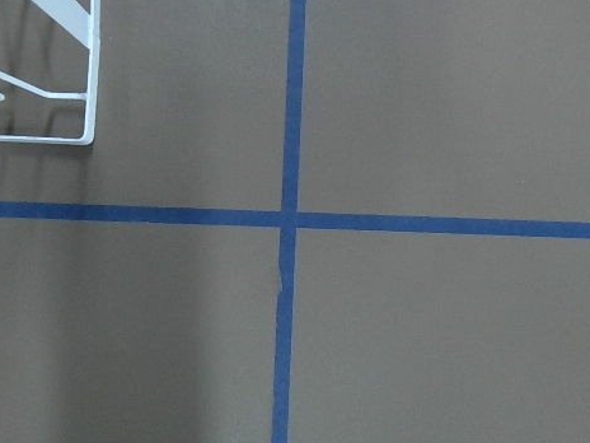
Input: 240 mm: is the spot at pixel (258, 49) farther than that from the camera?
Output: yes
Input: 210 mm: is the spot at pixel (148, 135) farther than that from the camera?
Output: yes
Input: 200 mm: is the spot at pixel (215, 121) farther than that from the camera?
Output: yes
Input: 200 mm: is the spot at pixel (22, 364) farther than that from the camera?
Output: yes
Input: 800 mm: is the spot at pixel (18, 203) farther than that from the camera?
Output: no
